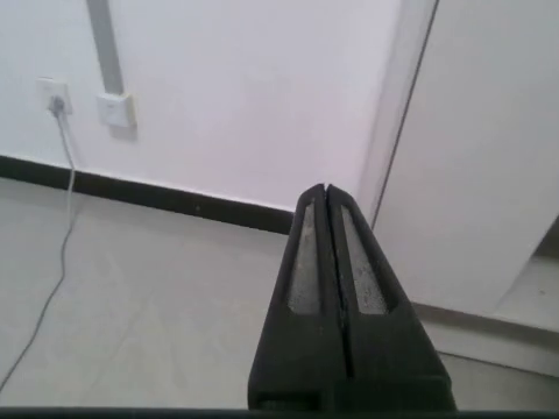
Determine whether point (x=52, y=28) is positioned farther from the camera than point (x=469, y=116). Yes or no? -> yes
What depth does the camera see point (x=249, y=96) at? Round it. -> 86cm
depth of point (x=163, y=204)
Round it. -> 106cm
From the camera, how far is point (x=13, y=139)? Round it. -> 106cm
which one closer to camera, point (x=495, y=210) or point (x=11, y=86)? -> point (x=495, y=210)
